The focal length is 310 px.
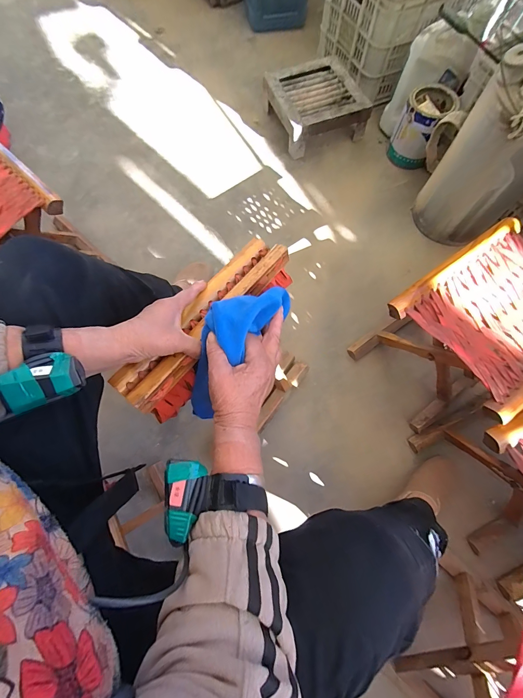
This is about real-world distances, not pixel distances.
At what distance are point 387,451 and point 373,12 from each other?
1.24m

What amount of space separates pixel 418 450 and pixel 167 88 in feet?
4.77

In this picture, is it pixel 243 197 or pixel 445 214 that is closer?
pixel 445 214

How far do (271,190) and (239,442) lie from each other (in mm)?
885

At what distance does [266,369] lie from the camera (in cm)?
35.4

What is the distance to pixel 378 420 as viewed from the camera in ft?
2.44

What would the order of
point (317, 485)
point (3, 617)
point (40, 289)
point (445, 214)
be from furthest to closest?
point (445, 214) → point (317, 485) → point (40, 289) → point (3, 617)

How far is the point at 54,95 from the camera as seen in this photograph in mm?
1103

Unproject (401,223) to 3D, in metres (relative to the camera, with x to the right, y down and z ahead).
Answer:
(0.426, -0.380, 0.929)

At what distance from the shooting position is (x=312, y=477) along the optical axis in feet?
2.31

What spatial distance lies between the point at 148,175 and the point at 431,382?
1044 mm

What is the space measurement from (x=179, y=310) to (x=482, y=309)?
516 mm

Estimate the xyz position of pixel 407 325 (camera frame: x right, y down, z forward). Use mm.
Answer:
(395, -62, 825)

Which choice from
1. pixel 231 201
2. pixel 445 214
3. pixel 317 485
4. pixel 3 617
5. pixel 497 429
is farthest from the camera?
pixel 231 201

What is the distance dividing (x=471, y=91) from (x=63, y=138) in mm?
1248

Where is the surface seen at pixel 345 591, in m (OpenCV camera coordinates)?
(0.075, 0.216, 0.273)

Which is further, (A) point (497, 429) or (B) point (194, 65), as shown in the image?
(B) point (194, 65)

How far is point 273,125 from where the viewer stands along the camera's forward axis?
1.04 metres

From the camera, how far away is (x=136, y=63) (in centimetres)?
117.1

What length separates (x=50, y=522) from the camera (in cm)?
24.1

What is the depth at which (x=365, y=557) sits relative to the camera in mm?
289

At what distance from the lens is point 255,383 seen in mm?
346
